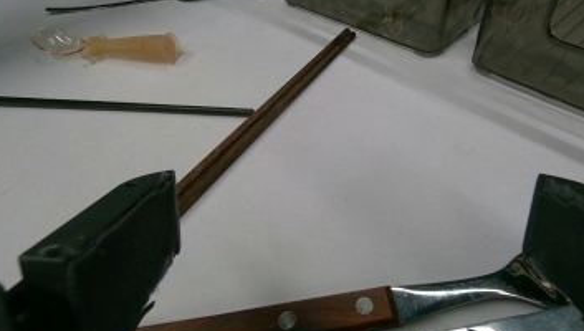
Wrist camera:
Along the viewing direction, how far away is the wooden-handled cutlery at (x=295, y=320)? Looks like 12.4 cm.
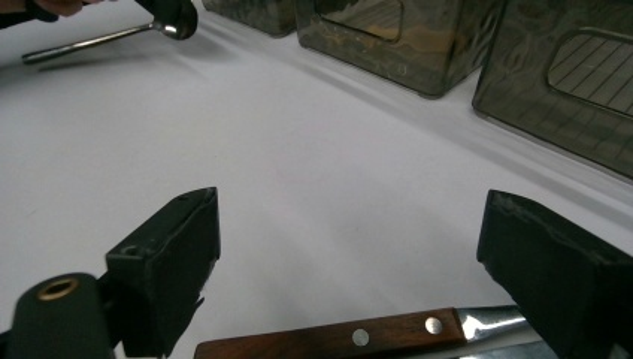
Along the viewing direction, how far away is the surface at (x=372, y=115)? Looks like 21.8 cm.
